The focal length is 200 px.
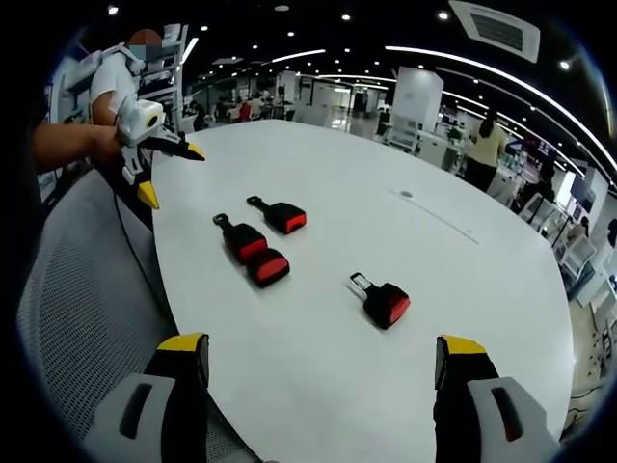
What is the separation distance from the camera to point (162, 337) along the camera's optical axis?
19.9 centimetres

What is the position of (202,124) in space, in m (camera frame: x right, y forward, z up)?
(-2.910, 4.150, 2.954)

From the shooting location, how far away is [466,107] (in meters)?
3.942

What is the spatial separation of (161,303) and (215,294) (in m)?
0.102

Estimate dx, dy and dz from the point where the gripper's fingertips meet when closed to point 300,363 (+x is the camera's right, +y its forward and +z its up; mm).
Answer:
(-20, 76, -80)

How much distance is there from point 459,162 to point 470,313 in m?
2.979

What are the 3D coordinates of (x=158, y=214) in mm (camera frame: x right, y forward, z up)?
(-379, 389, 58)

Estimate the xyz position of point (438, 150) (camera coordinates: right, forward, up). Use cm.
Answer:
(181.3, 241.7, 128.6)

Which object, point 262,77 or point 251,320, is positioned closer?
point 251,320

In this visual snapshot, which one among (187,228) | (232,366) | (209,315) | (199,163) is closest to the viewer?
(232,366)

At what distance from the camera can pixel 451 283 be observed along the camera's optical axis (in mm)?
313

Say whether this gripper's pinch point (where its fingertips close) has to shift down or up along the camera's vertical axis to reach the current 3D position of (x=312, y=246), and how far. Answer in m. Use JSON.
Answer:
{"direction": "up", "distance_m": 0.048}

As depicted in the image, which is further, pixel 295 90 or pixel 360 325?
pixel 295 90

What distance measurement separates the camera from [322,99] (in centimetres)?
539.9

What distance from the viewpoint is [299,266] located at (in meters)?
0.316

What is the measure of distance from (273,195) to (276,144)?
1.746 ft

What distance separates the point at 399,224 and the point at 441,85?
18.684 ft

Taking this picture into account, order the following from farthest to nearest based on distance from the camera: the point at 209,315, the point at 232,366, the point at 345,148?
the point at 345,148, the point at 209,315, the point at 232,366

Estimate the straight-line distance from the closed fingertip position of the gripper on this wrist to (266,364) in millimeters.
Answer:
122

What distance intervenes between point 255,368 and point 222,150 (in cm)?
86.9

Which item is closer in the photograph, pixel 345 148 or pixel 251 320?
pixel 251 320

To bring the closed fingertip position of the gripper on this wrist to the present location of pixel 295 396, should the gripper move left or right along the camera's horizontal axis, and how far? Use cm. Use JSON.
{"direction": "left", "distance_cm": 2.5}

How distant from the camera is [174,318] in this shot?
0.705ft

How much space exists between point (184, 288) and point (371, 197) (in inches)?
18.80

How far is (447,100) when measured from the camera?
13.648 ft

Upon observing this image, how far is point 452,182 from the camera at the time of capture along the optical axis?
0.770m

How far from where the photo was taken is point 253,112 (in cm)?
465.2
